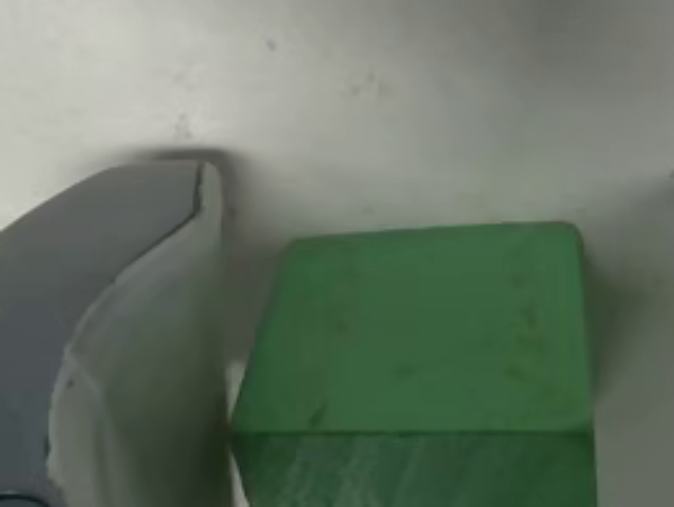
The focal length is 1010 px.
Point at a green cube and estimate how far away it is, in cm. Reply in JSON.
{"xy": [410, 425], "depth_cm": 10.8}
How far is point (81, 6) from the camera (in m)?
0.132
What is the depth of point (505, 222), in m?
0.135
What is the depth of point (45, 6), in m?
0.133
